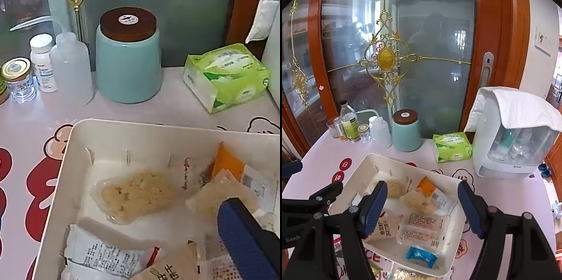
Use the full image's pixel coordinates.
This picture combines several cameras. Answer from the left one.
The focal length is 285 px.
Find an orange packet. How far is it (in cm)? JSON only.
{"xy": [228, 163], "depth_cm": 32.6}
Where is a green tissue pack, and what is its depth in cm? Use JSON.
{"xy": [228, 76], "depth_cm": 42.5}
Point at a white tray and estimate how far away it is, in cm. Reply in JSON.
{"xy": [62, 203], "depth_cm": 30.6}
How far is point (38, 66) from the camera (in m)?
0.465
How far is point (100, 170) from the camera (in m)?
0.402
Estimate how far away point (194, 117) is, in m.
0.460
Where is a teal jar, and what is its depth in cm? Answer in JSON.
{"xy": [128, 58], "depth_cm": 41.1}
